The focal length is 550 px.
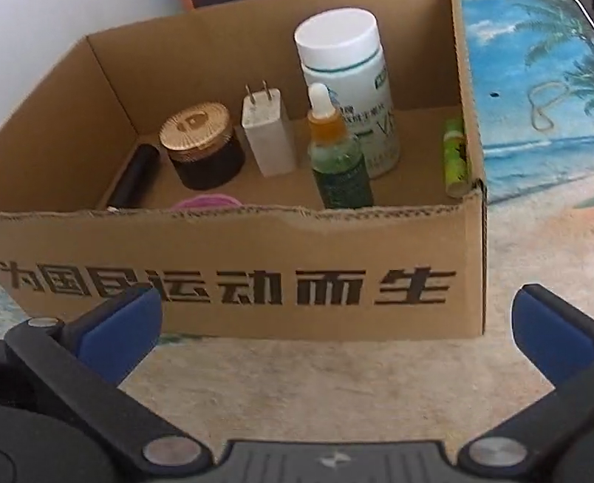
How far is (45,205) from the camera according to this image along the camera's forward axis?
384 mm

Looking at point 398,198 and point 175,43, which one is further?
point 175,43

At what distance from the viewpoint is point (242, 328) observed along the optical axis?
1.012ft

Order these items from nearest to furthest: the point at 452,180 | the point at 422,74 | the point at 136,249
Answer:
the point at 136,249
the point at 452,180
the point at 422,74

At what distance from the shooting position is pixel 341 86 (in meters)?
0.324

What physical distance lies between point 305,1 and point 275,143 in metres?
0.105

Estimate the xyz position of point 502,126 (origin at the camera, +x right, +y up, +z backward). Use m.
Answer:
(0.152, 0.083, -0.385)

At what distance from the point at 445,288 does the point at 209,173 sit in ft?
0.732

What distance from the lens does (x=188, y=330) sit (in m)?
0.324

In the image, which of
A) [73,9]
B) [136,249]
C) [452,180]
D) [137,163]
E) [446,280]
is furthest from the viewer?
[73,9]

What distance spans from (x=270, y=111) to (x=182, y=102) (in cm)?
11.5

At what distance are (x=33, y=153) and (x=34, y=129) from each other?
0.72 inches

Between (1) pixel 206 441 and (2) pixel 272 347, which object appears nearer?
(1) pixel 206 441

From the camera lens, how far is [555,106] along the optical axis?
1.254 feet

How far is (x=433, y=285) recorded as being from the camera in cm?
24.5

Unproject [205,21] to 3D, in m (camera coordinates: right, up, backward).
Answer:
(-0.072, 0.167, -0.398)

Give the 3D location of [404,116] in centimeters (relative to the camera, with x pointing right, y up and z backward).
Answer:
(8.4, 9.7, -42.1)

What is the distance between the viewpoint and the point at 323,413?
278 mm

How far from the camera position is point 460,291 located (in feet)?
0.801

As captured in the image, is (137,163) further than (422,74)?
Yes

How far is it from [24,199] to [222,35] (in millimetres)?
195

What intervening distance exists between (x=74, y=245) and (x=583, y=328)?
247mm

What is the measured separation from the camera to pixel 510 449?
5.9cm
